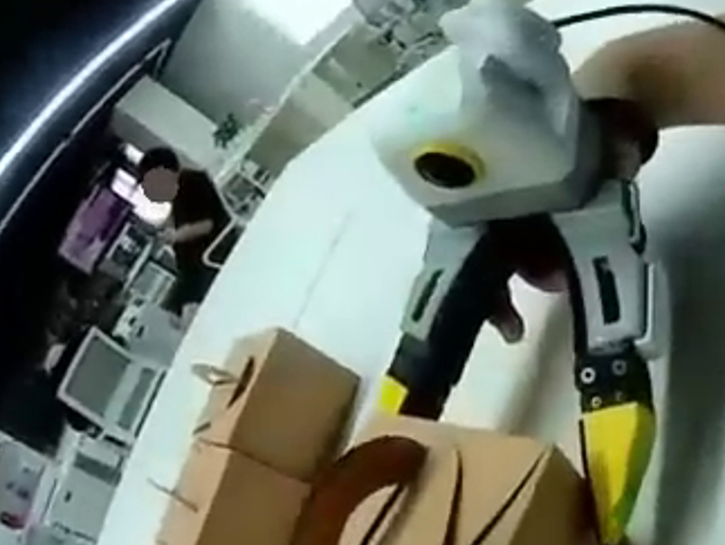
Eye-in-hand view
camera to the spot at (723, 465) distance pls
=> 13.7 centimeters
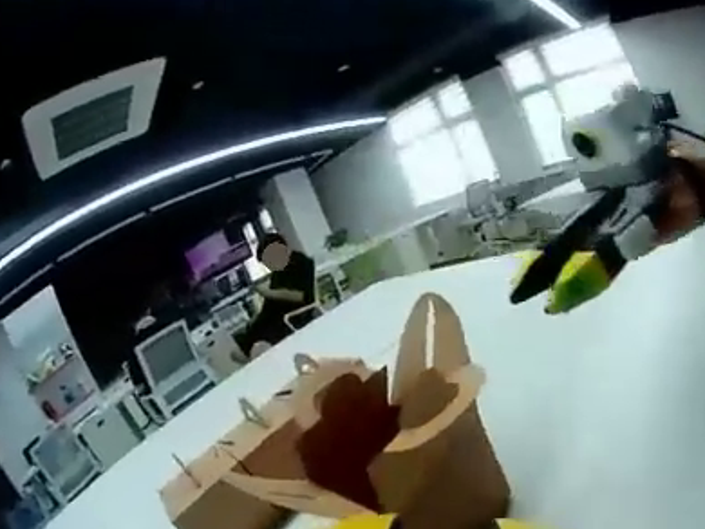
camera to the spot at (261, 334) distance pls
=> 262.5 centimeters
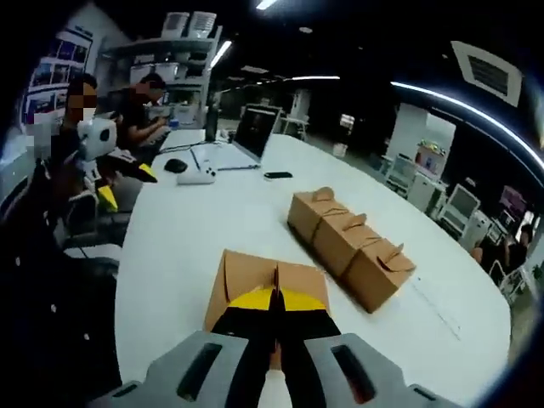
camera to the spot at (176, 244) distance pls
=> 30.3 centimeters
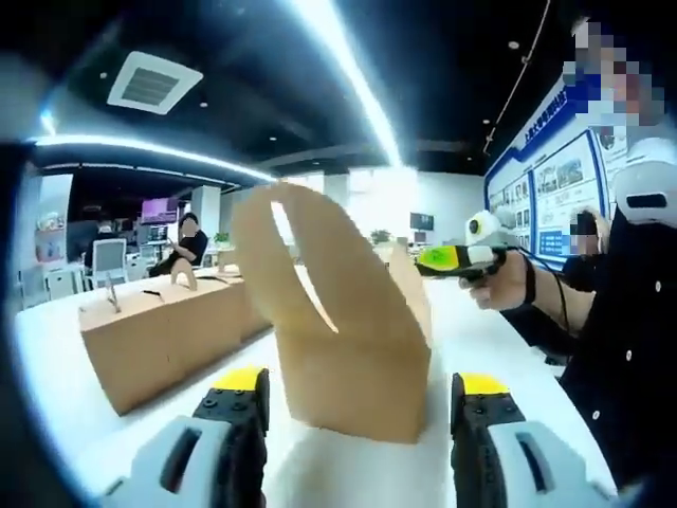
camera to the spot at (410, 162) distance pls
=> 406.3 centimeters
